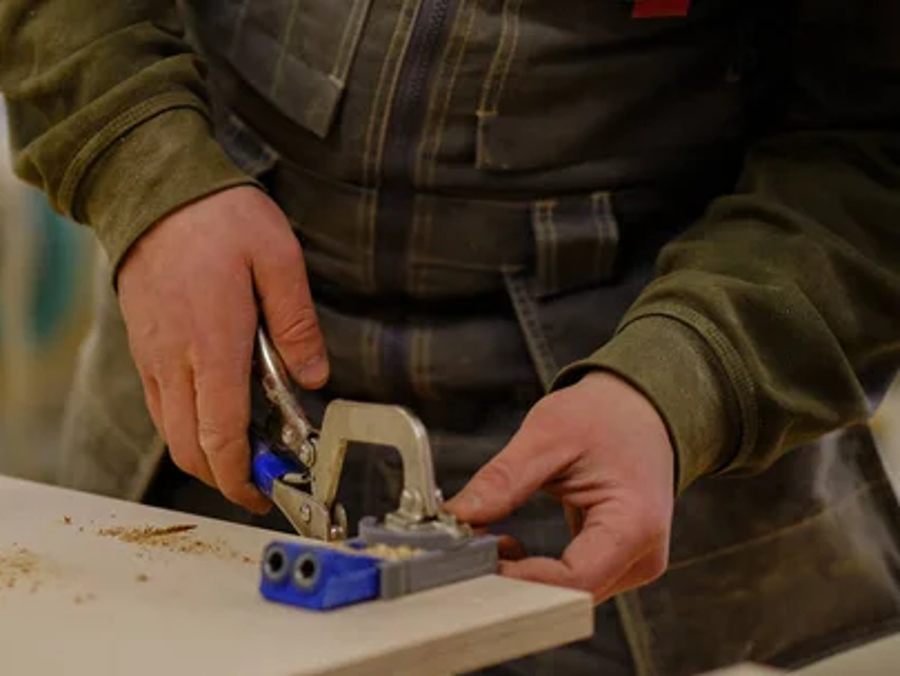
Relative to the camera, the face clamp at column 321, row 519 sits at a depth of 144cm.
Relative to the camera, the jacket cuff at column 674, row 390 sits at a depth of 145cm.
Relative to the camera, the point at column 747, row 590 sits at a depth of 165cm.
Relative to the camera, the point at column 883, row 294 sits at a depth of 155cm.
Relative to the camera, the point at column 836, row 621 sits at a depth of 167cm.
